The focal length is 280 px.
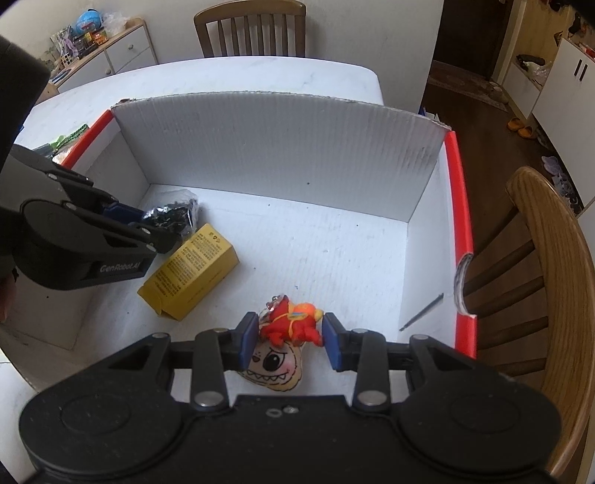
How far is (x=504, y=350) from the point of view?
2.542 feet

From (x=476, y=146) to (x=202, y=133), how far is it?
1794 mm

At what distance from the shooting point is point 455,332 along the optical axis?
0.095 meters

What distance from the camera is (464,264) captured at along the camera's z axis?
0.343 feet

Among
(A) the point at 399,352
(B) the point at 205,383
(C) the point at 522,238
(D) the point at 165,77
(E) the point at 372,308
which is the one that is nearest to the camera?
(B) the point at 205,383

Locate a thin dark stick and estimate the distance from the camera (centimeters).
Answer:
[422, 311], 14.6 centimeters

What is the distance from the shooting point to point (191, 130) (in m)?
0.199

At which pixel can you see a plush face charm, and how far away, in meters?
[275,365], 0.141 meters

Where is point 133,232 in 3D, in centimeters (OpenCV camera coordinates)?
(-9.1, -1.2, 14.0)

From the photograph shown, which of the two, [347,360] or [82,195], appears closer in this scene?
[347,360]

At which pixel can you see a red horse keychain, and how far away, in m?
(294, 324), 0.139 m

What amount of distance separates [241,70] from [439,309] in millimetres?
469

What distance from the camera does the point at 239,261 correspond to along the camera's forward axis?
0.730 feet

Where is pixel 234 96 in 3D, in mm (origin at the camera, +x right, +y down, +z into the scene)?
(-40, -109, 166)

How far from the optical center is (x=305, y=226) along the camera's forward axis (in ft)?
0.773

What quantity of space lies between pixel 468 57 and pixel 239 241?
2925mm

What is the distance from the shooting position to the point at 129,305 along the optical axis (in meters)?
0.208

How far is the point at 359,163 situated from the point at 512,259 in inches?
12.03

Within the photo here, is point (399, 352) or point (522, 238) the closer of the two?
point (399, 352)

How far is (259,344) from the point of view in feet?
0.468
